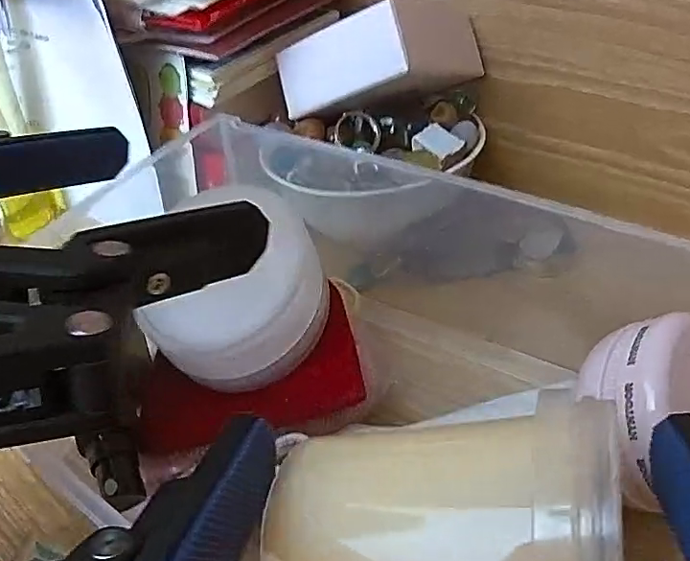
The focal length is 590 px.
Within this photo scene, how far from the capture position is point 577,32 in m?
0.239

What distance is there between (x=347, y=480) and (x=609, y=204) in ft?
0.745

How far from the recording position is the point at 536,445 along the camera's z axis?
97 mm

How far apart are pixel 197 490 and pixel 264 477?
21mm

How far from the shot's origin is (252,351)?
17.6 cm

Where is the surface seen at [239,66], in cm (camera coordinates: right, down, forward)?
(-5.1, -9.7, 25.8)

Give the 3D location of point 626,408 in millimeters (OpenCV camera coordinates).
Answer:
(74, 35, 143)

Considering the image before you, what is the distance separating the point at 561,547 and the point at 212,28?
0.231 metres

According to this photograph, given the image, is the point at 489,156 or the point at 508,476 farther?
the point at 489,156

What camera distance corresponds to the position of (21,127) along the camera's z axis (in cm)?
32.9

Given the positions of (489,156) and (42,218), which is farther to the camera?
(42,218)

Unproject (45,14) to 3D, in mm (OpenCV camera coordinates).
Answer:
(-171, -140, 272)

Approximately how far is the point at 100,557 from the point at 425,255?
0.602ft

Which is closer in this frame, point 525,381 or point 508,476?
point 508,476

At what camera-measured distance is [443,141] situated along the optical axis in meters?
0.254

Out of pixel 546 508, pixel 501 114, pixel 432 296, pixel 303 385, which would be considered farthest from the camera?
pixel 501 114

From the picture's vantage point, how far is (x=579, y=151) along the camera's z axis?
0.891 feet

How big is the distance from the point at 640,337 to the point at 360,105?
0.162 metres

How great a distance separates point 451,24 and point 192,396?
0.197m

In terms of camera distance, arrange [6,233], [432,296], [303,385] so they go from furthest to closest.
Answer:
[6,233] → [432,296] → [303,385]

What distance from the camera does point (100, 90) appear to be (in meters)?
0.266

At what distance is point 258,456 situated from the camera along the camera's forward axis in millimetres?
108

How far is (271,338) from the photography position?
0.176m
